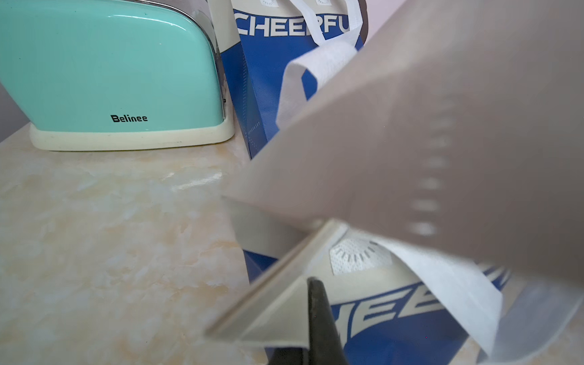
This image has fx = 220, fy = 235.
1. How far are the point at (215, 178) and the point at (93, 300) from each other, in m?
About 0.176 m.
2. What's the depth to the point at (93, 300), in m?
It's about 0.237 m away.
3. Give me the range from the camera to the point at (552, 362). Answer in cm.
Its depth is about 23.5 cm.
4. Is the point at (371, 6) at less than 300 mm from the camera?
nope
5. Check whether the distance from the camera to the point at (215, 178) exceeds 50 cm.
nope
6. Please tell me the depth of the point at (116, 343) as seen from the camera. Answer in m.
0.219 m or so.
